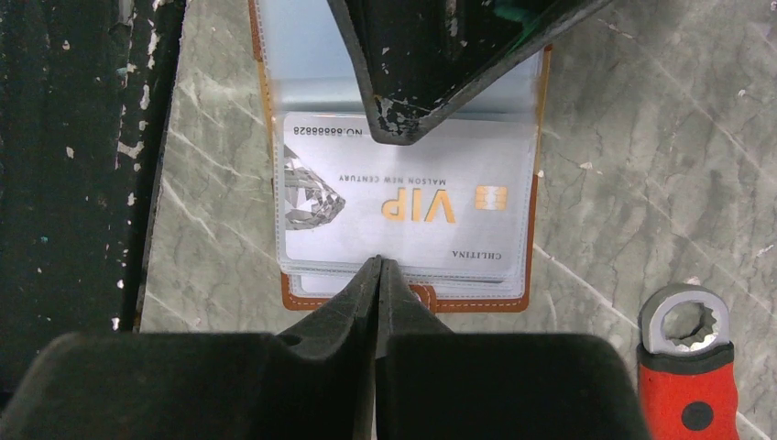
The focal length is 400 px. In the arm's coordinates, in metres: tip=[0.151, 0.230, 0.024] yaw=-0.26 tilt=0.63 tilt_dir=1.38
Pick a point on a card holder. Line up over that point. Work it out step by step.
Card holder: pixel (291, 294)
Spot straight below the gripper: (384, 252)
Error right in the picture ≈ -0.040 m
Error up in the picture ≈ -0.018 m
Picture right, in the arm's axes = (cos(yaw), sin(yaw)) = (cos(-0.26), sin(-0.26)) = (0.966, -0.257)
Picture up, in the arm's axes = (-sin(yaw), cos(yaw)) = (0.257, 0.966)
Move = error right · picture right + error up · picture up = -0.040 · (0.966, -0.257) + (-0.018) · (0.257, 0.966) = (-0.043, -0.007) m
Goal = tip + move = (0.151, 0.230) + (-0.043, -0.007) = (0.108, 0.223) m
Length of the move = √((-0.043)² + (-0.007)²) = 0.044 m
Lined up before the move (within 0.02 m)? 0.044 ≥ 0.02, so no
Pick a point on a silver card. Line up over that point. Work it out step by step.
Silver card: pixel (403, 196)
Spot straight below the gripper: (384, 252)
Error right in the picture ≈ 0.008 m
Error up in the picture ≈ 0.027 m
Picture right, in the arm's axes = (cos(yaw), sin(yaw)) = (cos(-0.26), sin(-0.26)) = (0.966, -0.257)
Picture up, in the arm's axes = (-sin(yaw), cos(yaw)) = (0.257, 0.966)
Move = error right · picture right + error up · picture up = 0.008 · (0.966, -0.257) + 0.027 · (0.257, 0.966) = (0.015, 0.024) m
Goal = tip + move = (0.151, 0.230) + (0.015, 0.024) = (0.166, 0.254) m
Length of the move = √(0.015² + 0.024²) = 0.028 m
Lined up before the move (within 0.02 m)? 0.028 ≥ 0.02, so no
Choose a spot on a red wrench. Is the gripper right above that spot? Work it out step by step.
Red wrench: pixel (683, 368)
Spot straight below the gripper: (384, 252)
Error right in the picture ≈ 0.120 m
Error up in the picture ≈ -0.043 m
Picture right, in the arm's axes = (cos(yaw), sin(yaw)) = (cos(-0.26), sin(-0.26)) = (0.966, -0.257)
Picture up, in the arm's axes = (-sin(yaw), cos(yaw)) = (0.257, 0.966)
Move = error right · picture right + error up · picture up = 0.120 · (0.966, -0.257) + (-0.043) · (0.257, 0.966) = (0.105, -0.072) m
Goal = tip + move = (0.151, 0.230) + (0.105, -0.072) = (0.256, 0.158) m
Length of the move = √(0.105² + (-0.072)²) = 0.127 m
Lined up (within 0.02 m)? 0.127 ≥ 0.02, so no
